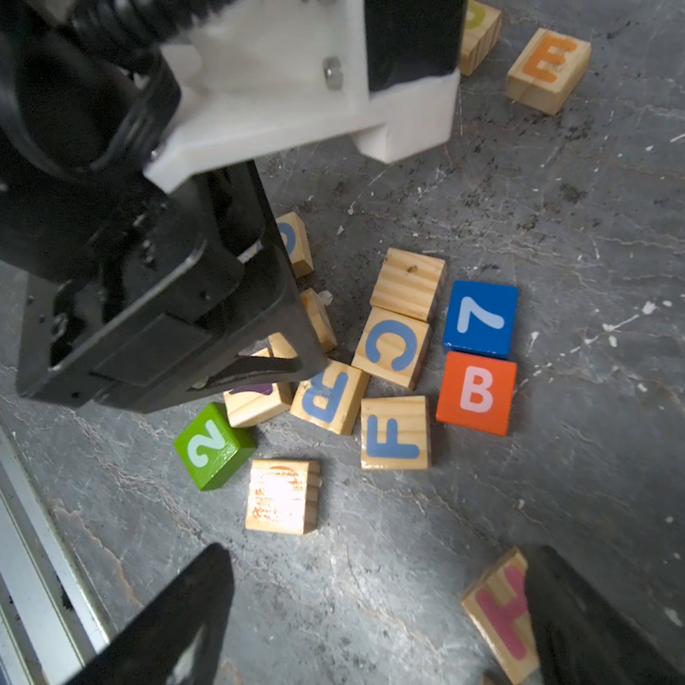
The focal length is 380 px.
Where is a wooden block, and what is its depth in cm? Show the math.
Position in the image: (547, 72)
Endpoints: (518, 57), (578, 82)
Span in pixels = √((578 − 518)² + (82 − 57)²) = 65 px
Real span ≈ 3.2 cm
Depth = focal length × real span ÷ span in pixels = 380 × 3.2 ÷ 65 = 18.7 cm
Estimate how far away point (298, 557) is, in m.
0.181
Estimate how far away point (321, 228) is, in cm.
22.3
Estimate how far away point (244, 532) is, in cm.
19.1
